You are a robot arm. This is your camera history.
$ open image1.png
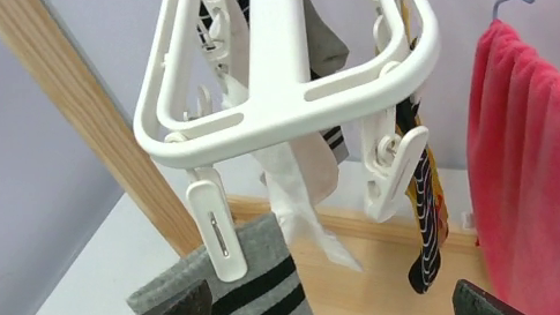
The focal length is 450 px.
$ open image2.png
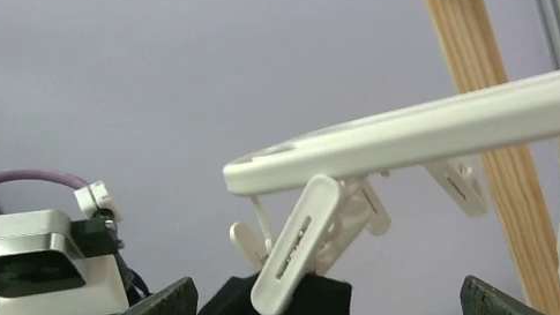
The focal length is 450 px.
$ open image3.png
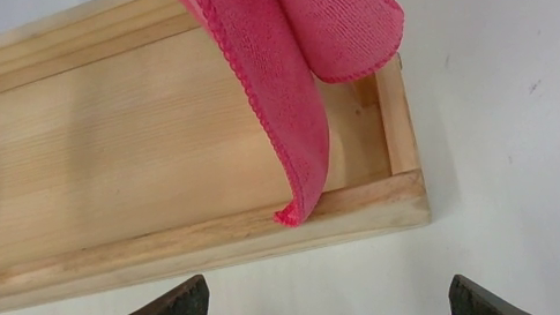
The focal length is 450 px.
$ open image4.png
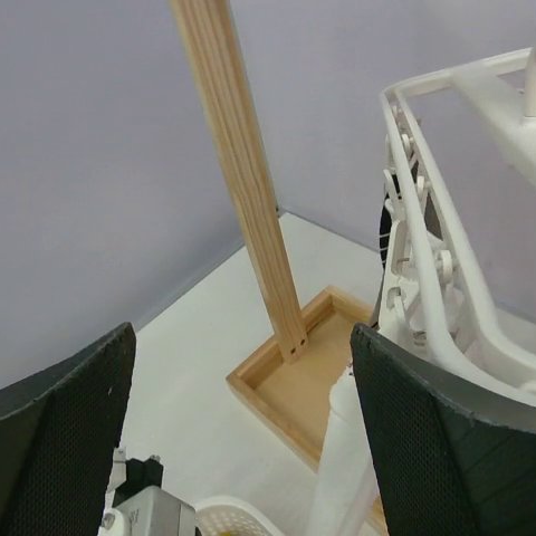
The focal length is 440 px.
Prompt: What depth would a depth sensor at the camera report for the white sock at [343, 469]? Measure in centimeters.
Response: 22.1

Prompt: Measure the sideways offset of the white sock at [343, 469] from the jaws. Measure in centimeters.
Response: right: 5.1

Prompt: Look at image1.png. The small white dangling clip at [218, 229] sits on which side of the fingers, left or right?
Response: left

